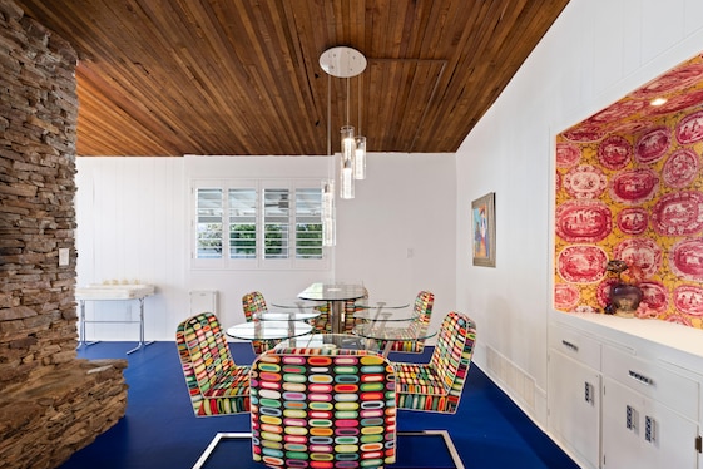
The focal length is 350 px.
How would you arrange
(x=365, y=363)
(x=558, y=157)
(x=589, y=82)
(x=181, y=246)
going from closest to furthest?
1. (x=365, y=363)
2. (x=589, y=82)
3. (x=558, y=157)
4. (x=181, y=246)

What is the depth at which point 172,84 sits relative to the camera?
304cm

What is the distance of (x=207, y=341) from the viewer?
212 centimetres

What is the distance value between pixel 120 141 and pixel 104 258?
1.83 metres

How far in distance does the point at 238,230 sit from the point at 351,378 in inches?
168

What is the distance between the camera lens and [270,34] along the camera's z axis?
2374mm

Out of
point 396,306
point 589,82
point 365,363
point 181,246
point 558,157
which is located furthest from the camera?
point 181,246

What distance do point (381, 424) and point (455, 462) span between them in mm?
1127

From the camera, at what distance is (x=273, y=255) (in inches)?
204

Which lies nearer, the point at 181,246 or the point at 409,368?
the point at 409,368

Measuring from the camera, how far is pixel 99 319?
509 cm

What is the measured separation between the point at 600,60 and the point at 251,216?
14.4ft

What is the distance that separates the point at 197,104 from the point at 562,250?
11.0 ft

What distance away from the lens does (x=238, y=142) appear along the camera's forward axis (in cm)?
461

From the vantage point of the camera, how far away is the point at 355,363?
1285 millimetres

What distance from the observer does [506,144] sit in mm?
3153

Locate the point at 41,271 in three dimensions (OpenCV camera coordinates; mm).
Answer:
(-1997, 242, 2301)

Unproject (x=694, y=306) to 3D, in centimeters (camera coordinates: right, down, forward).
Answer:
(185, 39, 187)

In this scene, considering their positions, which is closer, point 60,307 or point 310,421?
point 310,421

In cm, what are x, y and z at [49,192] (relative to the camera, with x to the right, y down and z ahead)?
(-201, -28, 239)

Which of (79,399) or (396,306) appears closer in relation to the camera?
(79,399)

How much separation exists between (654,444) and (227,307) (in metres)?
4.80

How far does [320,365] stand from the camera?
4.22 ft
